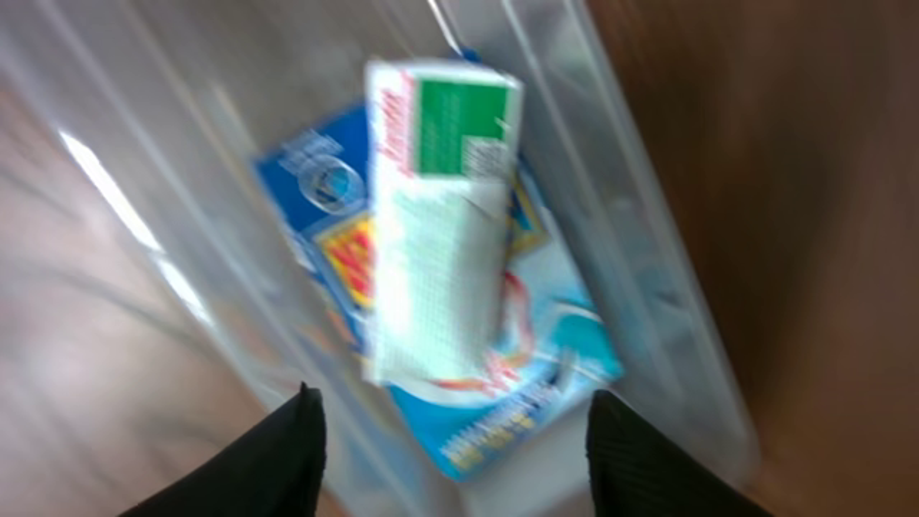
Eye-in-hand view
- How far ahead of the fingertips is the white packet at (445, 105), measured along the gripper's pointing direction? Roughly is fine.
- Roughly 9 cm.
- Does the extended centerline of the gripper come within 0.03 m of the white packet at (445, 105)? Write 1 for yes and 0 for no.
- 0
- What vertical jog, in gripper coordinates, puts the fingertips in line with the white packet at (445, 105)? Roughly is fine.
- Up by 5 cm.
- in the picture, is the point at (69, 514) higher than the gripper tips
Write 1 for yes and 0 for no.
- 0.
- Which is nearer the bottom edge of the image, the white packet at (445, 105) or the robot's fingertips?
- The robot's fingertips.
